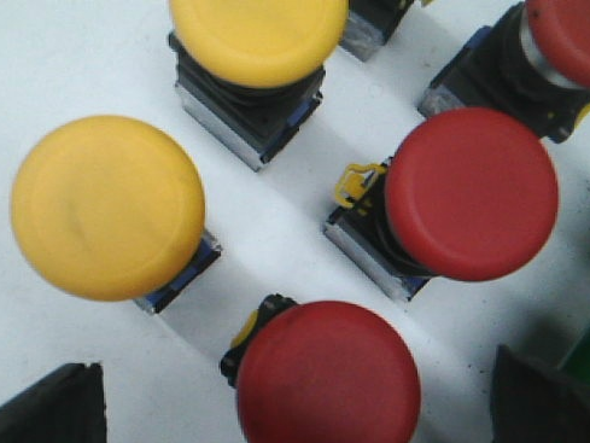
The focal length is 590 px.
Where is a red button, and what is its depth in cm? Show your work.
Pixel: (327, 385)
Opposite edges: (238, 395), (419, 395)
Size in pixels = 419 - 238 = 181 px
Physical size: about 3.7 cm
Distance from the camera = focal length * physical size / size in pixels = 590 * 3.7 / 181 = 12.1 cm
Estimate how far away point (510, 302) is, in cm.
20.5
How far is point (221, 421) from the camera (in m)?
0.190
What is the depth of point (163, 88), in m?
0.198
